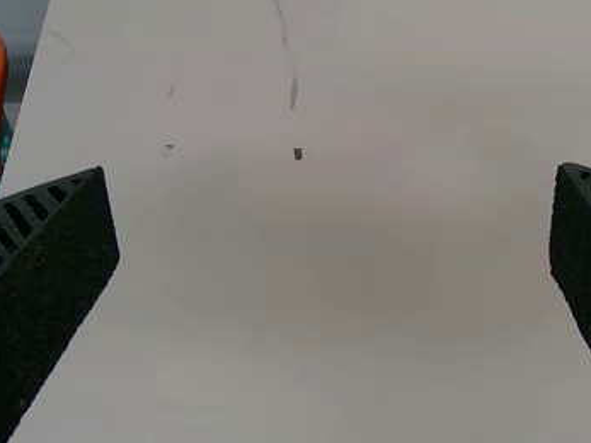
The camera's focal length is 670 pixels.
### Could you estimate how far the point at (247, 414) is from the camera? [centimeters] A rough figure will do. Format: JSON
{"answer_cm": 25}

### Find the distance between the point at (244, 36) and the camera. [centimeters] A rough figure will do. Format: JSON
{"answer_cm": 34}

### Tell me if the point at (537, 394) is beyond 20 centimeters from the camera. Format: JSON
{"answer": true}

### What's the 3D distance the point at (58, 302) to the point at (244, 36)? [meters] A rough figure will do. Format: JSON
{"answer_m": 0.25}

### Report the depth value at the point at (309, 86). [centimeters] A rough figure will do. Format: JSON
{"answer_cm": 32}

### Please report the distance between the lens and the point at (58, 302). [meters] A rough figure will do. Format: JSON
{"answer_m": 0.12}

